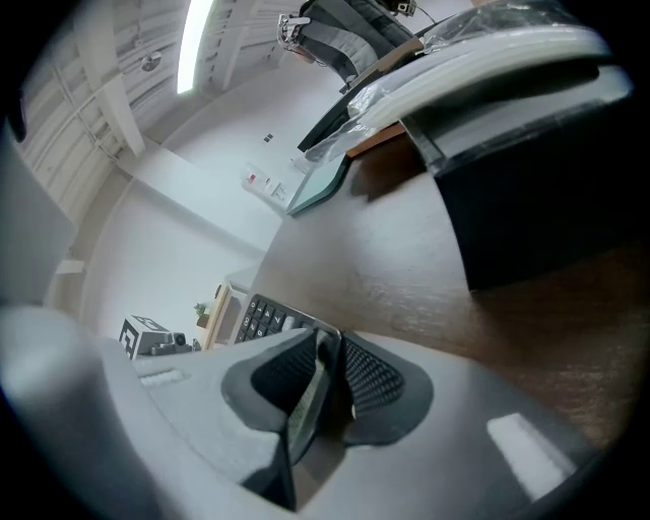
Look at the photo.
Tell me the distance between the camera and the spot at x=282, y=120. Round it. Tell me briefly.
Somewhere near 2.4 m.
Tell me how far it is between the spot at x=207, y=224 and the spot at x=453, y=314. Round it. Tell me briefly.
About 2.5 m, straight-line.
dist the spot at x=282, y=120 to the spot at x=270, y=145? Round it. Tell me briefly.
About 0.7 m, straight-line.
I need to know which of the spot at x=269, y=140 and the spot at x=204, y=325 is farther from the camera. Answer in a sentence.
The spot at x=269, y=140 is the farther one.
